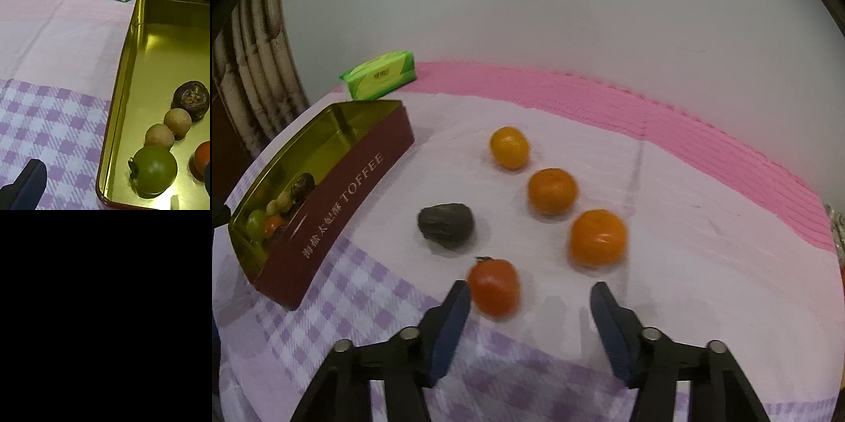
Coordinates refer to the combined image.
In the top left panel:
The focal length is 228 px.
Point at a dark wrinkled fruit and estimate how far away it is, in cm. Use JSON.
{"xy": [190, 99], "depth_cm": 20.1}
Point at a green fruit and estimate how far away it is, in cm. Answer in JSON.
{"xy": [155, 170], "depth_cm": 15.6}
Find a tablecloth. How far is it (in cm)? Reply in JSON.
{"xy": [9, 70], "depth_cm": 25.5}
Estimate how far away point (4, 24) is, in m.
0.31
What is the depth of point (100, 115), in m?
0.22
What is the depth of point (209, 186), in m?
0.10
